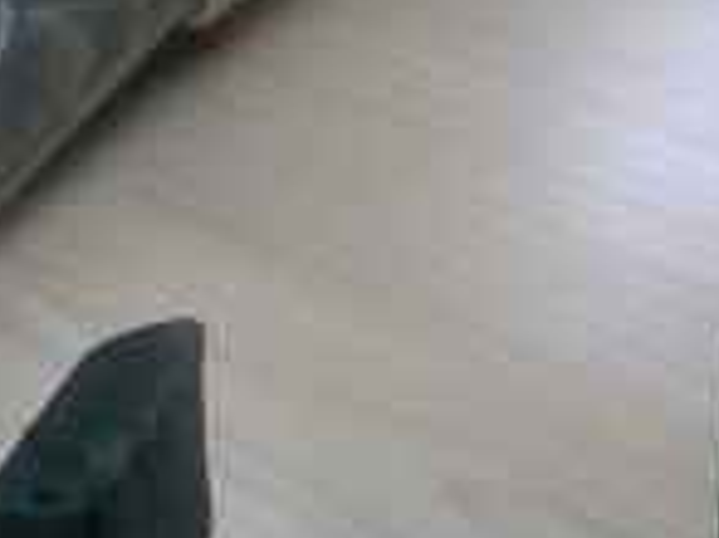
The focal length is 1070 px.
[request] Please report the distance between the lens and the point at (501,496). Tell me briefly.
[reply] 20.0 cm, roughly.
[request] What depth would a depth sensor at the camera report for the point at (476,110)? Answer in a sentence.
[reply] That's 28.4 cm.
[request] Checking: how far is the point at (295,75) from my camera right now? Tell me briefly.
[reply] 29.3 cm, roughly.
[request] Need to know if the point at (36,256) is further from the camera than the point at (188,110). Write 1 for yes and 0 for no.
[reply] 0
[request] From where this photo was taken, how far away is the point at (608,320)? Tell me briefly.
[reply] Around 23.2 cm.
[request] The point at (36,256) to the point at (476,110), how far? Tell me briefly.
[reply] Straight line: 11.9 cm.
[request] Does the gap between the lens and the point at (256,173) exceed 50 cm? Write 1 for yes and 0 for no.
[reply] 0
